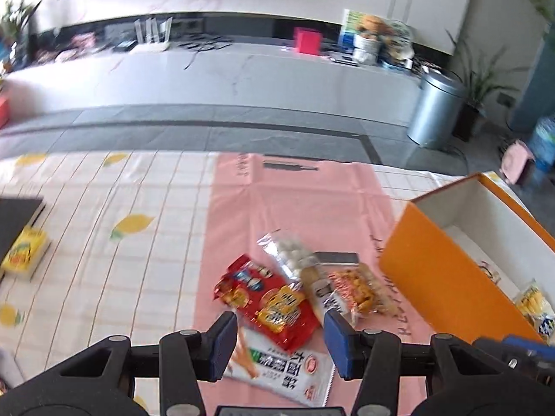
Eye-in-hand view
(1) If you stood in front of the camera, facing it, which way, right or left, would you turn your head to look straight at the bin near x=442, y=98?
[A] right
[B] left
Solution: [B]
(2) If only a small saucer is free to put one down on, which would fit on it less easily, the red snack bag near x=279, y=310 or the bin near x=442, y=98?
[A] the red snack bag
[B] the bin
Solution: [B]
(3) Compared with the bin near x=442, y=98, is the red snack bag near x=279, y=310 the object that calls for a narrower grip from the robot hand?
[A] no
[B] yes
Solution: [B]
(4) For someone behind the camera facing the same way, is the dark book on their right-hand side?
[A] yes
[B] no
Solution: [B]
